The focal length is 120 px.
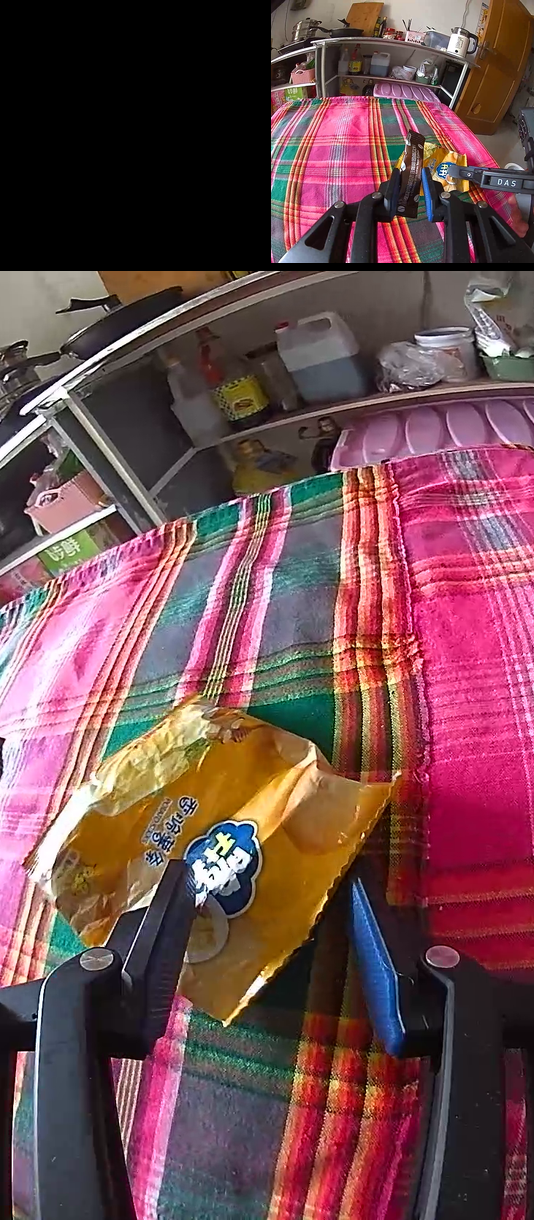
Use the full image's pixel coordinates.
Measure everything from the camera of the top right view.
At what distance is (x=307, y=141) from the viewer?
0.609 ft

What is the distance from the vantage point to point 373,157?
0.195 metres

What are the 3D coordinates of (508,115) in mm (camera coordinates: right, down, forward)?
(2594, -466, 2215)

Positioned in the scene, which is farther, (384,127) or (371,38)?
(371,38)

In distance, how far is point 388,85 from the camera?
41.04 inches

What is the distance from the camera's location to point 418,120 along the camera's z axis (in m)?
0.303

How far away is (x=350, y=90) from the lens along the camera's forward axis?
1.071m

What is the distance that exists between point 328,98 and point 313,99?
0.052m

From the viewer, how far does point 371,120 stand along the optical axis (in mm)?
274

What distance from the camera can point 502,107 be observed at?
3.614 ft

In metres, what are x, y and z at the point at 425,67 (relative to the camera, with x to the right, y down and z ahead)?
(0.188, -0.557, 0.953)

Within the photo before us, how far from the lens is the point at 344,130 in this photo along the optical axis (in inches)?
9.12

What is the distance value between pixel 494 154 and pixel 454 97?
0.840m

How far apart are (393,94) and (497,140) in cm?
147.8

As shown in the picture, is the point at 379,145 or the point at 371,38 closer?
the point at 379,145

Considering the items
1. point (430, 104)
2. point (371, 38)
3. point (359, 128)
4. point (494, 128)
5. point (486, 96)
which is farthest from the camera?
point (494, 128)

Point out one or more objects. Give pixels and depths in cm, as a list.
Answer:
- yellow snack bag (444, 164): 18.5 cm
- shelf (379, 41): 61.5 cm
- plaid tabletop (331, 145): 19.3 cm
- brown coffee stick packet (412, 172): 11.6 cm

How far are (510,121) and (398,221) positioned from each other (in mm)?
3431
